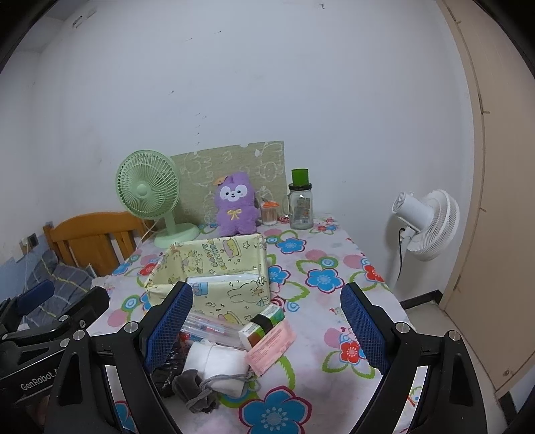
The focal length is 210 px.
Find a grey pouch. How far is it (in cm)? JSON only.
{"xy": [195, 388], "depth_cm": 17.0}
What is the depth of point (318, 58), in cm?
54.6
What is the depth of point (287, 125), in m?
0.654
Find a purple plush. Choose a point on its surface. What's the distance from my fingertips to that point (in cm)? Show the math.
Where the fingertips would meet: pixel (267, 285), depth ~ 12.9 cm
Purple plush: pixel (235, 203), depth ~ 64.2 cm
Ahead = object depth - fingertip depth = 64.2 - 12.9 = 51.3 cm
Right of the fingertips ~ -9.7 cm
Down from the fingertips ~ -11.5 cm
Distance = sqrt(ahead**2 + right**2 + down**2) = sqrt(51.3**2 + (-9.7)**2 + (-11.5)**2) = 53.5 cm
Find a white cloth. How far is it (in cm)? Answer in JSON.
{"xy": [217, 364], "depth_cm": 22.4}
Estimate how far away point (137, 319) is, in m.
0.327
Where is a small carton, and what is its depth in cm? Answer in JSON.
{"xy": [262, 325], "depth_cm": 25.8}
